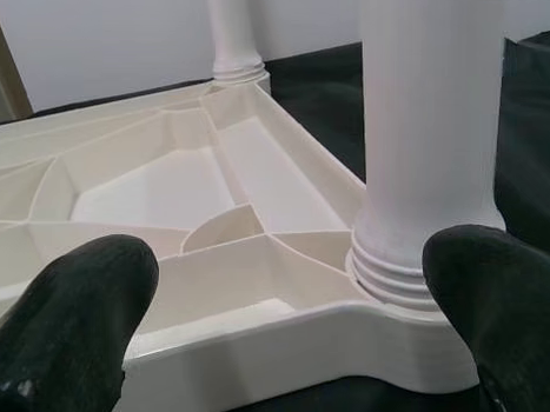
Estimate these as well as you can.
Between the spot at (404, 221) and the spot at (183, 86), the one that lies farther from the camera is the spot at (183, 86).
Between the spot at (31, 20) and the spot at (431, 271), the one that lies farther from the camera is the spot at (31, 20).
Between the spot at (81, 301) and the spot at (404, 74), the one that lies farther from the camera is the spot at (404, 74).
The picture puts the spot at (457, 137) at a depth of 14.3 cm.
